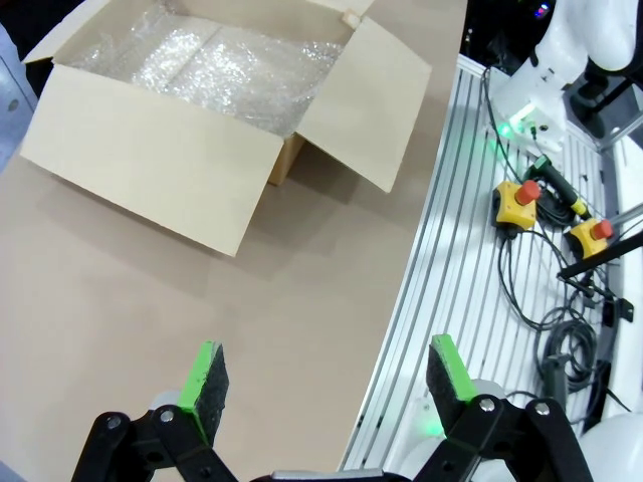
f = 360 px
Please report the distance between the lens and the open box at (152,162). Roughly is fine. Reply in plain English. About 35 centimeters from the camera.
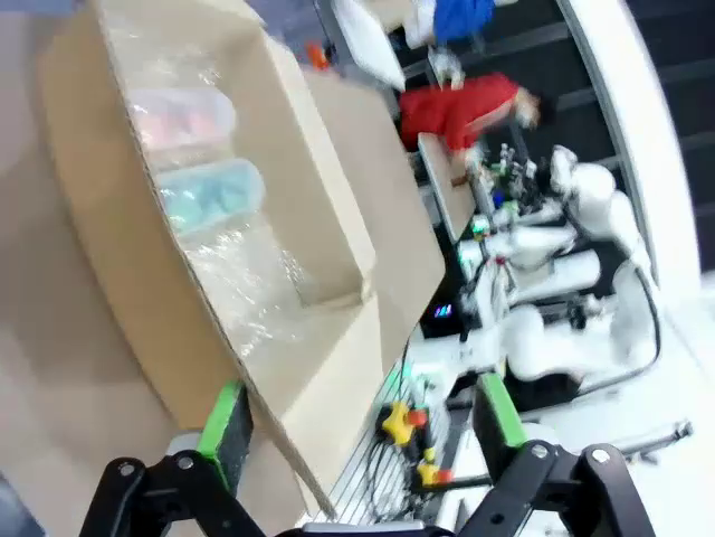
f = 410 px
Please report the distance between the lens and the pink case at (179,118). Roughly is fine. Reply in plain English. About 39 centimeters from the camera.
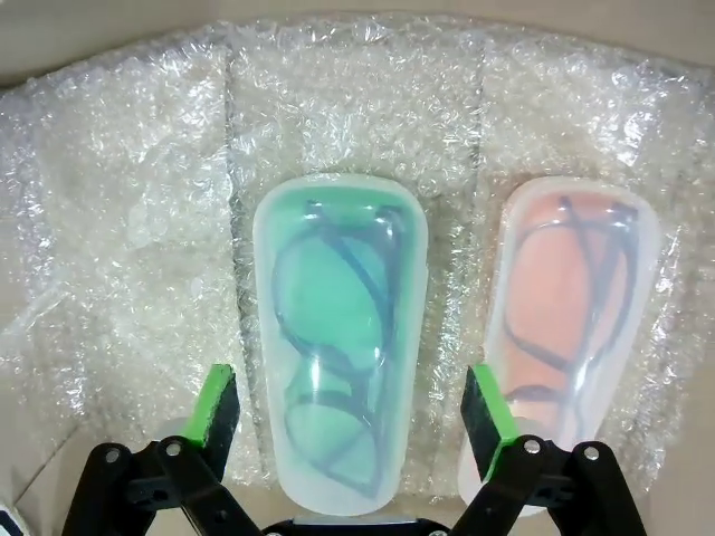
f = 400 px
Please report the distance between the lens and the pink case at (569,303). Roughly is fine. Reply in plain English. About 14 centimeters from the camera.
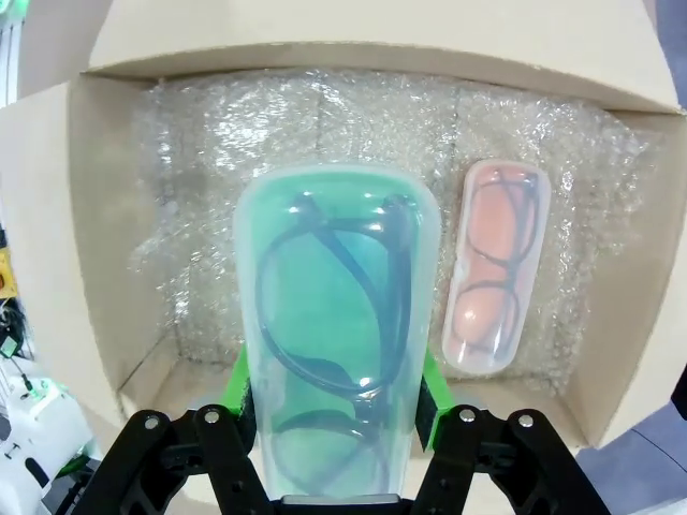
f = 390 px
Please report the distance between the lens and the surface at (341,236). Roughly is fine. Reply in plain English. About 11 centimeters from the camera.
